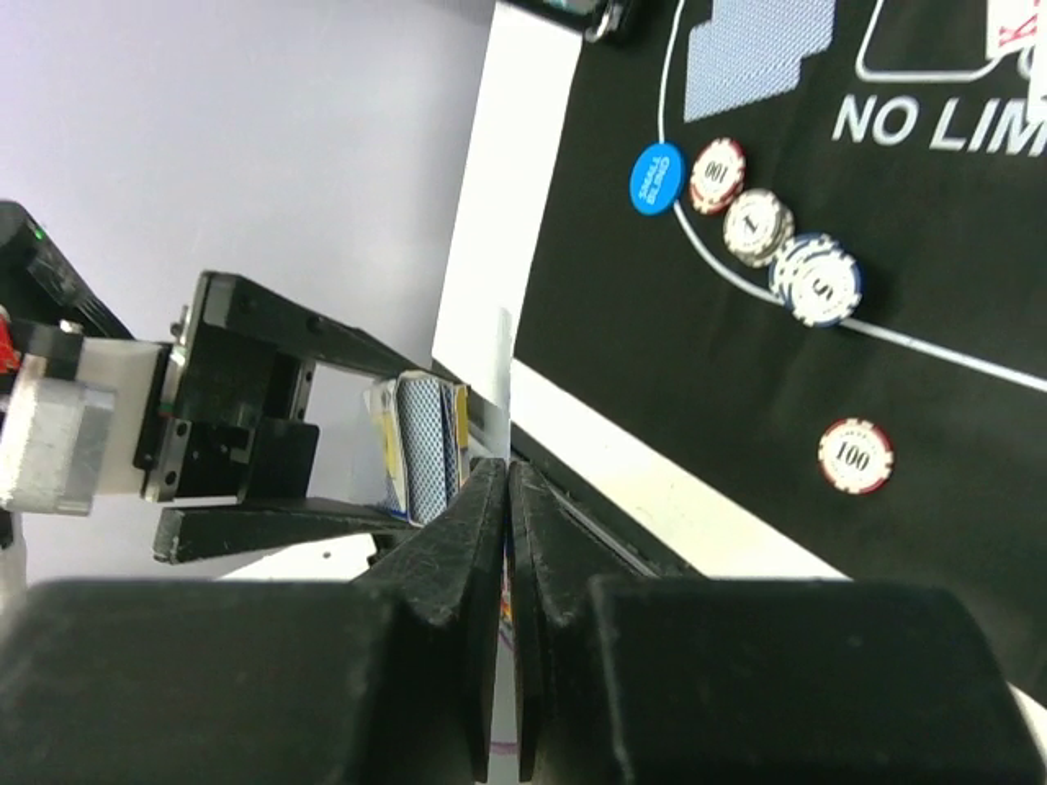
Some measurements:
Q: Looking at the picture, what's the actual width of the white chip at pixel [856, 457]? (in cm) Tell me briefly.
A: I'd put it at 3.9 centimeters.
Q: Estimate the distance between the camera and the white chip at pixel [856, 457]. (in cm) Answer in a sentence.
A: The camera is 34.4 centimeters from the white chip at pixel [856, 457].
